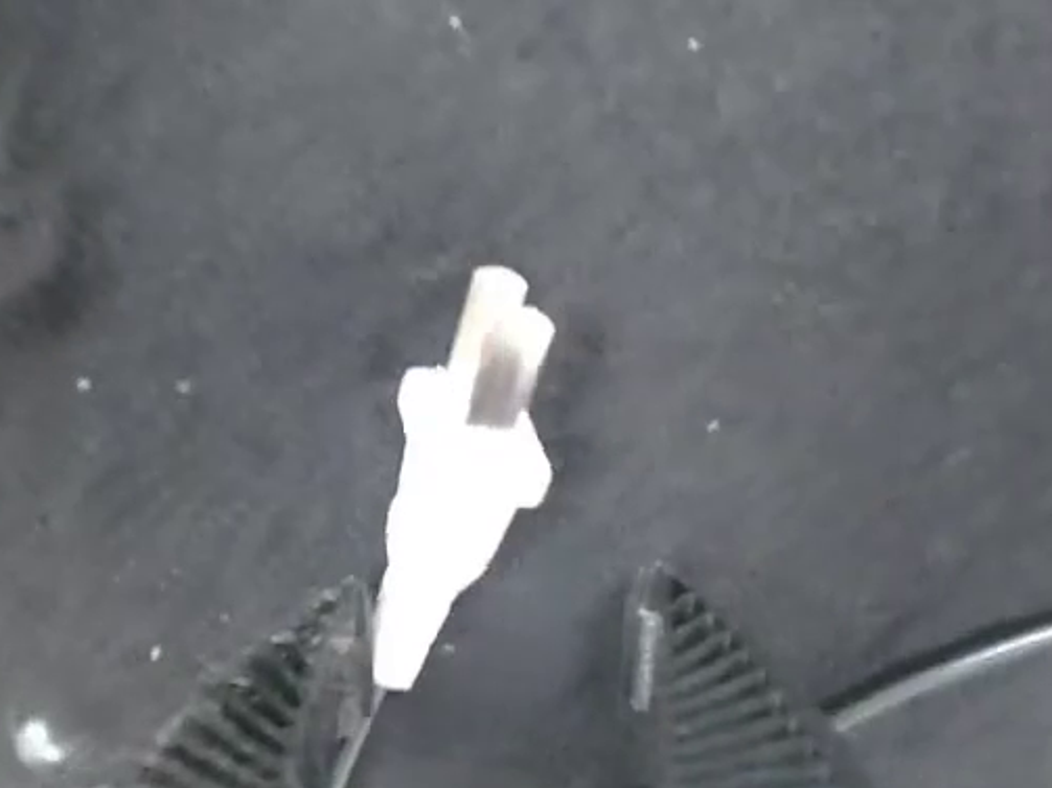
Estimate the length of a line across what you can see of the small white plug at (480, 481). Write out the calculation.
Real size ~ 1.8 cm
Edge pixels: (401, 474), (546, 488)
Size in pixels = sqrt((546 - 401)**2 + (488 - 474)**2) = 146 px
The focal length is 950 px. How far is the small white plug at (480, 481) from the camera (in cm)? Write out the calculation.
Depth = focal length * real size / size in pixels = 950 * 1.8 / 146 = 11.7 cm
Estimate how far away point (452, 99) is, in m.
0.10
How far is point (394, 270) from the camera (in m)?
0.11
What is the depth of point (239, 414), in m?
0.12
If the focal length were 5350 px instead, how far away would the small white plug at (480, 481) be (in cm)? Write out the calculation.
Depth = focal length * real size / size in pixels = 5350 * 1.8 / 146 = 66.0 cm
